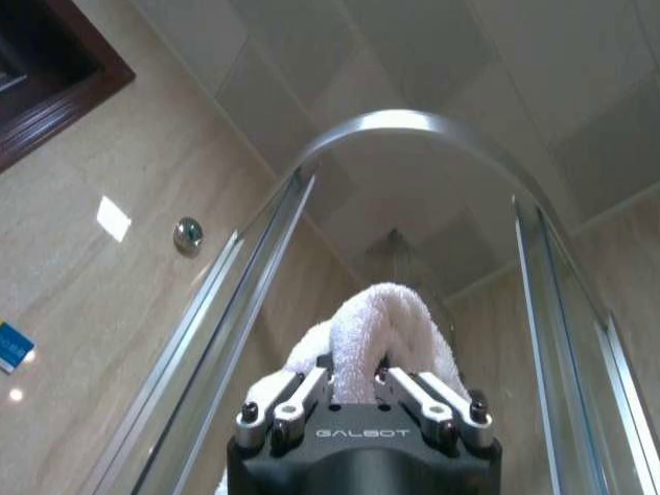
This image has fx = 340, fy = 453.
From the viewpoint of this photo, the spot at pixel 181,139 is 125 centimeters away.
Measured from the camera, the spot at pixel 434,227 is 134 centimeters away.
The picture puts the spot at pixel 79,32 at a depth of 110 centimeters.
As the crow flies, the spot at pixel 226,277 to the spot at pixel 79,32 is 75 centimeters.
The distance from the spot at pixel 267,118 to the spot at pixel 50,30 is 71 centimeters.
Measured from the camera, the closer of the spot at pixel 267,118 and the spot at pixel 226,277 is the spot at pixel 226,277.
